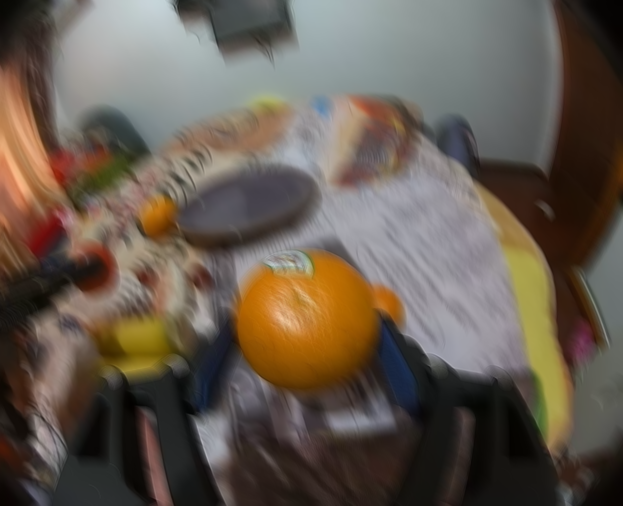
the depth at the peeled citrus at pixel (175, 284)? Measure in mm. In camera coordinates, the peeled citrus at pixel (175, 284) has a depth of 206mm.
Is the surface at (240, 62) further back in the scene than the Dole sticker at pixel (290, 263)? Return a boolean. True
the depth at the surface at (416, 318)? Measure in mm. Relative to the camera, the surface at (416, 318) sits at a depth of 169mm.
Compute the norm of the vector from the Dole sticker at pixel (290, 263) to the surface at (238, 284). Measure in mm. As the crow flies, the Dole sticker at pixel (290, 263) to the surface at (238, 284) is 132mm.
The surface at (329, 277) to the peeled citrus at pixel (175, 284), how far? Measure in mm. The segment joining the surface at (329, 277) and the peeled citrus at pixel (175, 284) has a length of 174mm.
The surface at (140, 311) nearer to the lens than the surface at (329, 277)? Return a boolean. False
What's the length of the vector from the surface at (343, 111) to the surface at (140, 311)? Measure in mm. The 3D distance between the surface at (343, 111) and the surface at (140, 311) comes to 538mm.
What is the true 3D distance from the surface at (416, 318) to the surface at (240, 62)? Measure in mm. The surface at (416, 318) and the surface at (240, 62) sit about 1428mm from each other.
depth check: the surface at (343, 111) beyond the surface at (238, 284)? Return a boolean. True
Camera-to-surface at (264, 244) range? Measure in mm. The surface at (264, 244) has a depth from the camera of 252mm.
